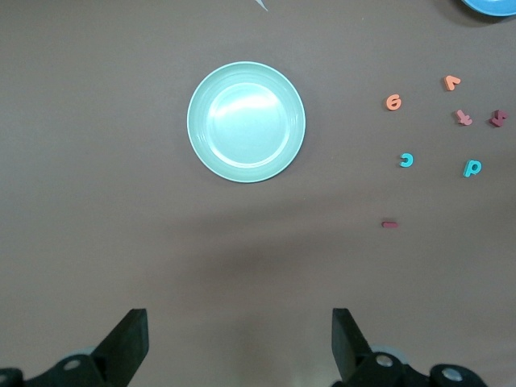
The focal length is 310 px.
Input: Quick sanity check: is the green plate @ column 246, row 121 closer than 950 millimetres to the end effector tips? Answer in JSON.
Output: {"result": true}
